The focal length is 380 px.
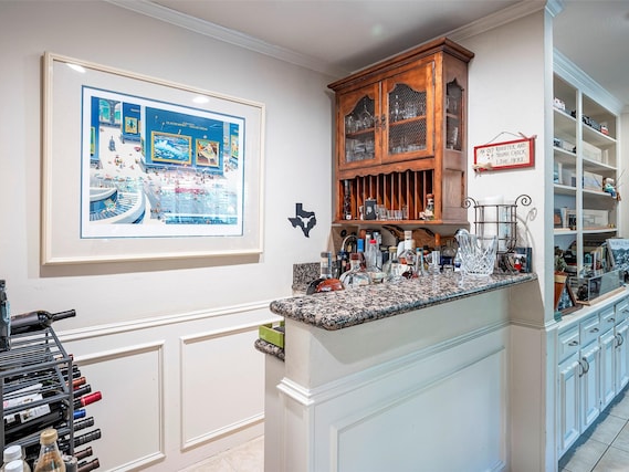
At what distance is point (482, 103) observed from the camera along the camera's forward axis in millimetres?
2127

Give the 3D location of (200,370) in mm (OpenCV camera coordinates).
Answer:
(-665, 787, 2202)

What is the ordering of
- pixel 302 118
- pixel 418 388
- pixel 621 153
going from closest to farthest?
pixel 418 388, pixel 302 118, pixel 621 153

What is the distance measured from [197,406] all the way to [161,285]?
739 mm

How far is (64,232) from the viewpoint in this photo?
1766 mm

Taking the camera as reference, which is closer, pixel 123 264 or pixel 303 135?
pixel 123 264

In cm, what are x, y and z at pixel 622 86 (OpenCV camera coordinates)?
(254, -123, 315)

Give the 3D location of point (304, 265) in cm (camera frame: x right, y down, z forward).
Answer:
(-7, 21, 269)

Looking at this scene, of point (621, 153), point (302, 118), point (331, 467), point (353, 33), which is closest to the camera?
point (331, 467)

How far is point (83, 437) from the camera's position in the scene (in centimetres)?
112

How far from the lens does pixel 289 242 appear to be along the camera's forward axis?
2621 millimetres

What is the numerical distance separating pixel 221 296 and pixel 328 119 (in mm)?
1498

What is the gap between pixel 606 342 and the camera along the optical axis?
8.61 ft

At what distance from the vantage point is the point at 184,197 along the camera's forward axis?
211cm

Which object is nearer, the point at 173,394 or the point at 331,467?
the point at 331,467

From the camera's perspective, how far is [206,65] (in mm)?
2202

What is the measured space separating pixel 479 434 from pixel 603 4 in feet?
7.38

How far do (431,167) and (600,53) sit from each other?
5.12 feet

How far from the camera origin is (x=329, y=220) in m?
2.87

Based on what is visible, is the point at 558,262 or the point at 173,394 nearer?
the point at 173,394

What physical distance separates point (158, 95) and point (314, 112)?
1111 millimetres

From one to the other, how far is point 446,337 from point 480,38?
1.67 metres

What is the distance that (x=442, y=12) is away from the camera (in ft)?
6.66
